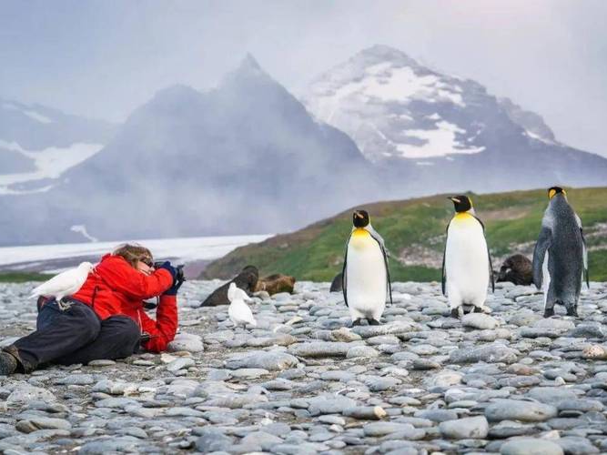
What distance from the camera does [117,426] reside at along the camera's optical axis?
13.2 ft

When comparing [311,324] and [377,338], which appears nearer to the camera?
[377,338]

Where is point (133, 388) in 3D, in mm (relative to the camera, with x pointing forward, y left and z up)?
(4927, 1062, -1002)

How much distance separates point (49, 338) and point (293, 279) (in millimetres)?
6086

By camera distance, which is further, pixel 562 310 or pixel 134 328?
pixel 562 310

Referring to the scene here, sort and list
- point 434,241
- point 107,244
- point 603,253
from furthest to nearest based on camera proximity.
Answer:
1. point 107,244
2. point 434,241
3. point 603,253

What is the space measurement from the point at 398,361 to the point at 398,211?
2590 cm

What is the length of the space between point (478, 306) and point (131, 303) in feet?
11.0

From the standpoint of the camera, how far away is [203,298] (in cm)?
1181

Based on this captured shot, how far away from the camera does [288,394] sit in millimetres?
4642

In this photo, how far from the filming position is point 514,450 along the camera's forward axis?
10.00 feet

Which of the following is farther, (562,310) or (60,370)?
(562,310)

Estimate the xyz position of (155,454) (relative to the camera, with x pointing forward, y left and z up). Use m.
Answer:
(3.45, 0.65, -0.99)

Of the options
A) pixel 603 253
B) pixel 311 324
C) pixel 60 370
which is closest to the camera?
pixel 60 370

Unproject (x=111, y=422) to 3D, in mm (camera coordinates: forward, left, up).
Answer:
(4086, 993, -1010)

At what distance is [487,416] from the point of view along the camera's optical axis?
3670 millimetres

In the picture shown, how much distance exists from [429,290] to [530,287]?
1.47 m

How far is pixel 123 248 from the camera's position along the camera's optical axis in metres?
6.20

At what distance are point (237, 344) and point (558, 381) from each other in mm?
2966

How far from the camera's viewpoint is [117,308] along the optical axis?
241 inches

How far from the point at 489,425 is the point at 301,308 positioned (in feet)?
18.8

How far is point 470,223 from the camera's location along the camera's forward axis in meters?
7.63

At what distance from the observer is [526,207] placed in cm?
2958
